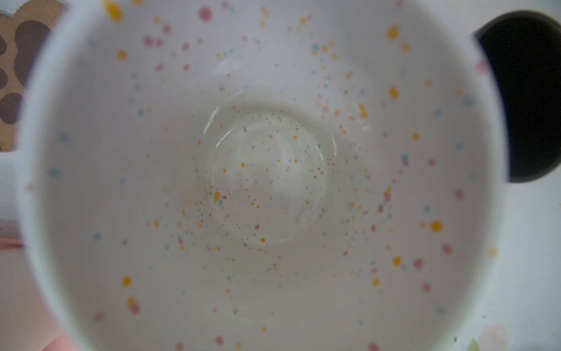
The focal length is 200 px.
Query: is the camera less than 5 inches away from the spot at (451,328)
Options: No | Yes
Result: Yes
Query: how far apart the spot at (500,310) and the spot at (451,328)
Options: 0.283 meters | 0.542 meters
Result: 0.283 meters
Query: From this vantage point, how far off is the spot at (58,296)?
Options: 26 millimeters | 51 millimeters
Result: 51 millimeters
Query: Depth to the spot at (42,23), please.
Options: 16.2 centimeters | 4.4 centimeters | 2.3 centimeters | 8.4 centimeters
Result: 16.2 centimeters
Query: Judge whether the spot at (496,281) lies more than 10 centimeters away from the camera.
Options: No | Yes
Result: Yes
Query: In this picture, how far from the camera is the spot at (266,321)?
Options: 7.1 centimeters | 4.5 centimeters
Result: 7.1 centimeters
